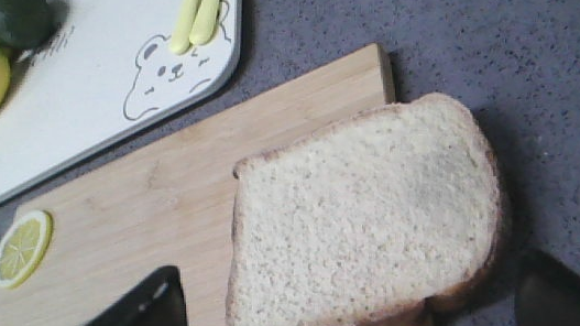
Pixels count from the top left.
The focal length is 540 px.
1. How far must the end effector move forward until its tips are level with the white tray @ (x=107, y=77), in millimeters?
386 millimeters
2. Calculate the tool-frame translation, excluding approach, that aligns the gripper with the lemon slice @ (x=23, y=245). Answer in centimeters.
Left 23.6 centimeters; down 13.1 centimeters
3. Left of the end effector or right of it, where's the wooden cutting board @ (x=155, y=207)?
Left
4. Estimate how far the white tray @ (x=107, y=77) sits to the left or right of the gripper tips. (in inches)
Left 8.7 inches
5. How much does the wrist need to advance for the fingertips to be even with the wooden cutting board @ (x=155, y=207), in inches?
8.4 inches
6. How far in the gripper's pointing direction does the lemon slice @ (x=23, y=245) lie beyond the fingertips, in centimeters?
24.5 centimeters
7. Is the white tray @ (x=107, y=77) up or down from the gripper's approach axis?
Down
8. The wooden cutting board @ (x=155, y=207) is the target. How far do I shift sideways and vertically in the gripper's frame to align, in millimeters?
Left 125 millimeters; down 85 millimeters
